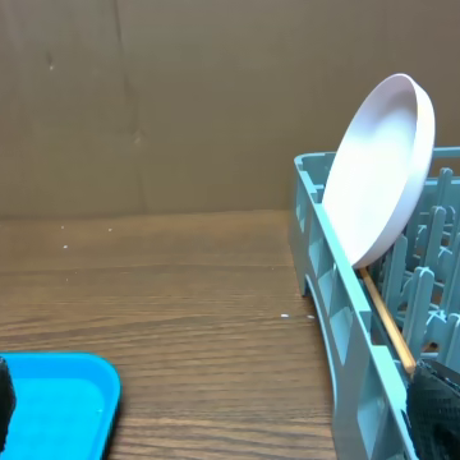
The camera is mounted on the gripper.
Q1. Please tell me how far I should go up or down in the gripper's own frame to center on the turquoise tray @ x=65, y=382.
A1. down: 188 mm

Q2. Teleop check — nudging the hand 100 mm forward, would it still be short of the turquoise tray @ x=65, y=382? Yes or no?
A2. yes

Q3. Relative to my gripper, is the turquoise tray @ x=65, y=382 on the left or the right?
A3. left

